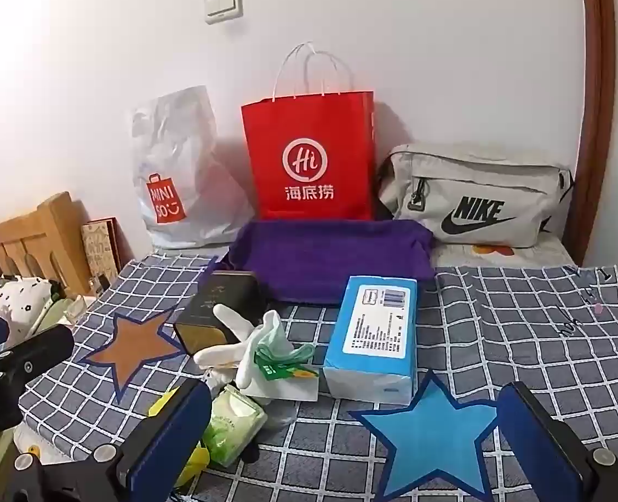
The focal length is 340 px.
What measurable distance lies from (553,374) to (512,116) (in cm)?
53.5

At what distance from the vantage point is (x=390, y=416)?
31.0 cm

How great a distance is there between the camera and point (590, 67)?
0.45 metres

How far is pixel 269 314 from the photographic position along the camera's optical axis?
369mm

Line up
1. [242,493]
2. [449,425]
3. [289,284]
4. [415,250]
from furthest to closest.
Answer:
[415,250], [289,284], [449,425], [242,493]

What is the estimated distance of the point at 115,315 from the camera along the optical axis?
0.52 meters

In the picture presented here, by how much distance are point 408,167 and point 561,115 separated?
1.276 ft

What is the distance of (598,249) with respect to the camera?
0.55 meters

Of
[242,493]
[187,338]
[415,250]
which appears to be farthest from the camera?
[415,250]

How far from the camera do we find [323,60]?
2.035 feet

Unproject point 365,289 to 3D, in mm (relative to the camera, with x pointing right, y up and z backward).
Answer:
(69, -47, -412)

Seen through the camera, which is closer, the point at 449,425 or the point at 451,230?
the point at 449,425

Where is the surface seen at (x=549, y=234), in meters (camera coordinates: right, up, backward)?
(0.517, 0.050, -0.599)

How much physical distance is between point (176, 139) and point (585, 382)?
735 mm

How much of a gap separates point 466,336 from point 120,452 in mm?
407

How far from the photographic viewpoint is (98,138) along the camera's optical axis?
0.81 metres

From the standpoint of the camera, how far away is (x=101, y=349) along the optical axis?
0.45 m

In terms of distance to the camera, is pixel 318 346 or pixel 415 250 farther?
pixel 415 250

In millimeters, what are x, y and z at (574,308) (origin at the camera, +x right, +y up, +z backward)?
(403, -79, -393)

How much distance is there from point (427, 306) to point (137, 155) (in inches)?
23.43

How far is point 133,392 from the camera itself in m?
0.38

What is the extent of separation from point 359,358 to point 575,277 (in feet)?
1.42

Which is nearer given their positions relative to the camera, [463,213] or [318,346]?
[318,346]
